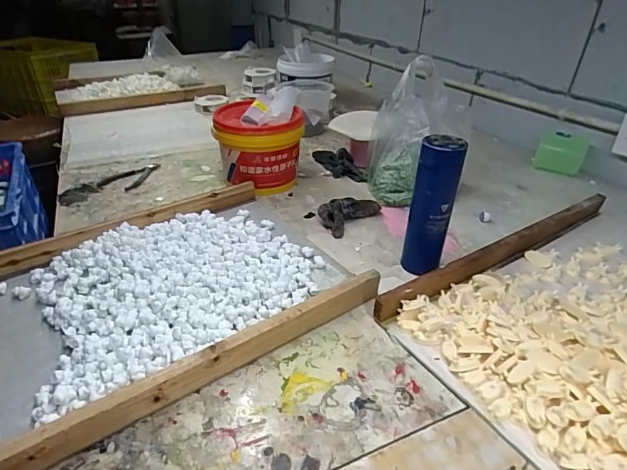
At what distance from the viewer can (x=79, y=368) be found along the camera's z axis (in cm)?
47.6

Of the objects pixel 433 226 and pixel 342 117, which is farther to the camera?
pixel 342 117

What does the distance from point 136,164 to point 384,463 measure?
2.898 feet

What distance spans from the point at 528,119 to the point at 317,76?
0.670m

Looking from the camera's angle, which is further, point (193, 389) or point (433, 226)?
point (433, 226)

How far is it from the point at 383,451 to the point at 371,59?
1600 millimetres

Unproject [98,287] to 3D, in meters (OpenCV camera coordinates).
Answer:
(-0.330, 0.081, 0.607)

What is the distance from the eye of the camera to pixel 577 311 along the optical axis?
1.987ft

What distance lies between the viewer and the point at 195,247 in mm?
682

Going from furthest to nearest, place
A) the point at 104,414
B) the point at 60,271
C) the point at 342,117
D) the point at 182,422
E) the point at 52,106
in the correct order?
1. the point at 52,106
2. the point at 342,117
3. the point at 60,271
4. the point at 182,422
5. the point at 104,414

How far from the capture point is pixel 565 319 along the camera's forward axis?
0.586 m

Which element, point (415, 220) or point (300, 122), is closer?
point (415, 220)

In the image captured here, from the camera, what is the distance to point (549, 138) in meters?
1.063

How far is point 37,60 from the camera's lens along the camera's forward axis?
1940mm

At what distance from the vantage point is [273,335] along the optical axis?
20.80 inches

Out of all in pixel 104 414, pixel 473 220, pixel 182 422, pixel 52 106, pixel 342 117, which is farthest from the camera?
pixel 52 106

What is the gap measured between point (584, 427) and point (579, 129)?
831mm

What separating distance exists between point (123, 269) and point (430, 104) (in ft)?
2.309

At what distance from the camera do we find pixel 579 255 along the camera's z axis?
72.4cm

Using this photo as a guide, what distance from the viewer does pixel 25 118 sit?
204.6 cm

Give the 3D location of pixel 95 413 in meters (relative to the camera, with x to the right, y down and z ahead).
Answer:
(-0.227, 0.186, 0.412)

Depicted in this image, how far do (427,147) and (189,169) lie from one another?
0.619 meters

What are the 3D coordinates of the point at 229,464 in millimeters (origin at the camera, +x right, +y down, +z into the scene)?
(-88, 241, 423)
